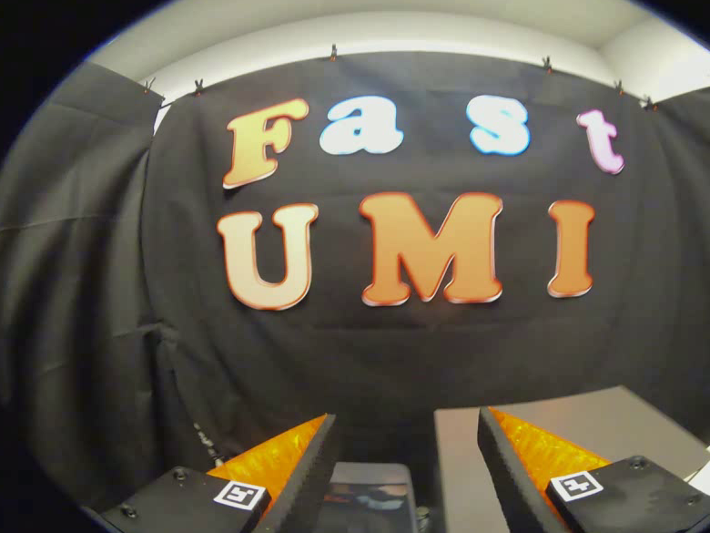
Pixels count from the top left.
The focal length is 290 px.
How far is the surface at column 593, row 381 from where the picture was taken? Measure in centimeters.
65.2 cm
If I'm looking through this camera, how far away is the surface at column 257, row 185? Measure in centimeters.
84.0 cm
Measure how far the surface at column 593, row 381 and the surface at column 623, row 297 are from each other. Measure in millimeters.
343 mm
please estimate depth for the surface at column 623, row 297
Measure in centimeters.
63.8 cm
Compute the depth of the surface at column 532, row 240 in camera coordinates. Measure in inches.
27.7 in
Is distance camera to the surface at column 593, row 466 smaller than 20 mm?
No
